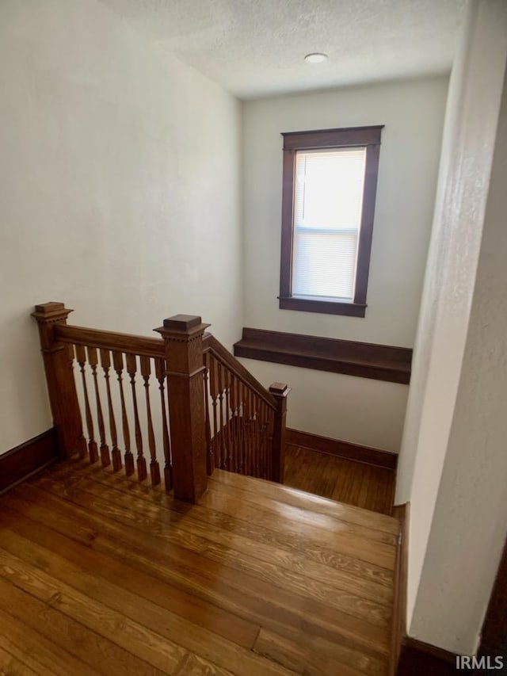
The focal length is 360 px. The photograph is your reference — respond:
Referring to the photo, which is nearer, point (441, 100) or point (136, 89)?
point (136, 89)

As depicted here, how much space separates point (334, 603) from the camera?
130 centimetres

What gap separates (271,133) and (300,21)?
146 centimetres

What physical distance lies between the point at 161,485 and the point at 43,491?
578 millimetres

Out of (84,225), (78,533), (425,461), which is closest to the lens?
(425,461)

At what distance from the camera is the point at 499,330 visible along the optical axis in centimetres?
75

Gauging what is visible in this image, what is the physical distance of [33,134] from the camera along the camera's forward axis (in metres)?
1.70

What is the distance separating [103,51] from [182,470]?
232 centimetres

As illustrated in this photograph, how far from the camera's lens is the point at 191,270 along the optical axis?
3.06m

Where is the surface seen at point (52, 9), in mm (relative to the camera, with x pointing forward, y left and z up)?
(1709, 961, 1573)

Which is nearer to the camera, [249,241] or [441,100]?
[441,100]

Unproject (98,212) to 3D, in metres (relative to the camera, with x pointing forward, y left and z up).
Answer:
(2.10, 0.91, 0.74)

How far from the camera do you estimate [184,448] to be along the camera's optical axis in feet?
5.51

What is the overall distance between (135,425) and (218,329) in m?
2.02

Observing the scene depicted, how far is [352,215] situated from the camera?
3465mm

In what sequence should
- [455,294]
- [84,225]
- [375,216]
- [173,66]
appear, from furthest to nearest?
[375,216] > [173,66] > [84,225] > [455,294]

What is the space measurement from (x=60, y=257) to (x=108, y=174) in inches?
24.5

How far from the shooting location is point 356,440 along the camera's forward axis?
3.74 m

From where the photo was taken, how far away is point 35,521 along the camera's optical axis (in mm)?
1627

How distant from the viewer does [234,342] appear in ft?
13.3

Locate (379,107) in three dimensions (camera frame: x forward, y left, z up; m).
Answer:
(3.15, -1.11, 2.03)

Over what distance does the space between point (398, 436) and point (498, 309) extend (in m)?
3.14

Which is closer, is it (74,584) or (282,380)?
(74,584)
